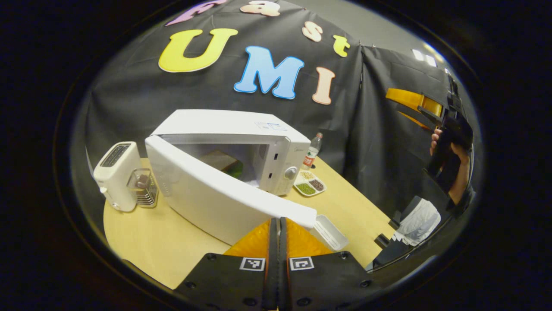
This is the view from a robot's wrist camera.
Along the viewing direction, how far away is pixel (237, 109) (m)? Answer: Roughly 0.623 metres.
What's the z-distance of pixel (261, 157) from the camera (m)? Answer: Roughly 0.447 metres.
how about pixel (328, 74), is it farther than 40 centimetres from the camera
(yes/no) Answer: Yes.
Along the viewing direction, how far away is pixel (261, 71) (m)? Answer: Roughly 0.555 metres.
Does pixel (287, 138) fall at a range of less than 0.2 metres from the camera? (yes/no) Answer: No.
